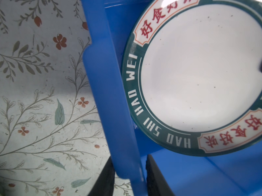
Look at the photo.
The scene depth at point (154, 171) is 73mm.
In camera coordinates, the shallow bright-blue plastic bin at (101, 84) has a depth of 67mm.
Of point (51, 140) and point (113, 74), the camera is closer to point (113, 74).
